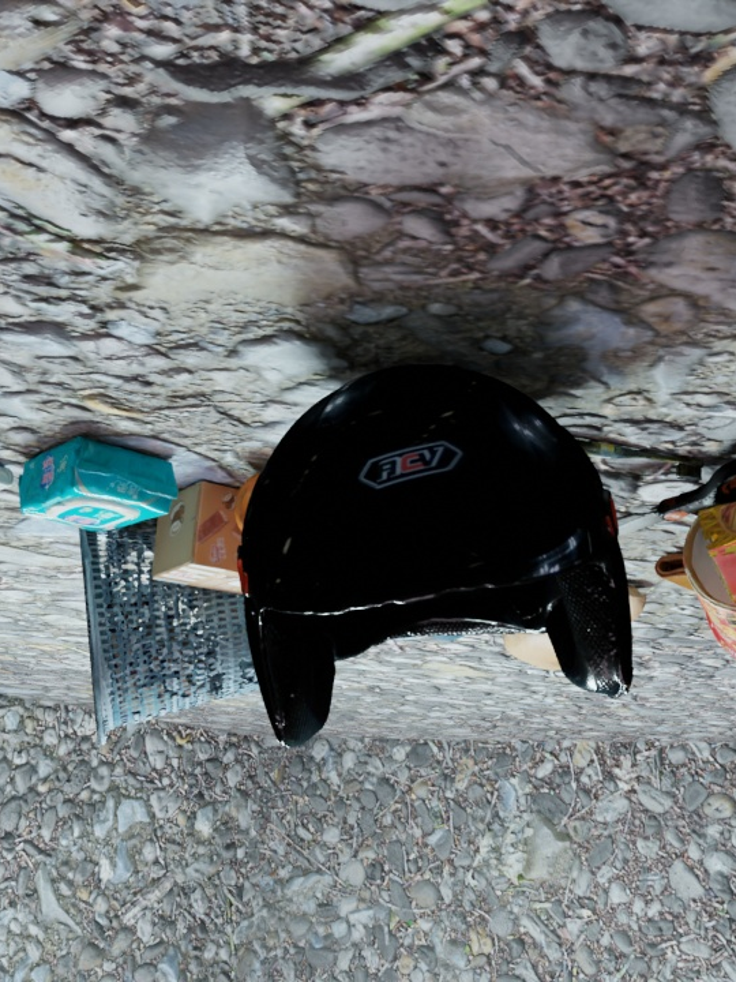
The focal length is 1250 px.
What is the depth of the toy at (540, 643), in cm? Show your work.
Opposite edges: (504, 652), (645, 597)
Real span ≈ 17.5 cm
Span in pixels = sqrt((645 - 504)^2 + (652 - 597)^2) = 151 px
Depth = focal length * real span / span in pixels = 1250 * 17.5 / 151 = 144.9 cm
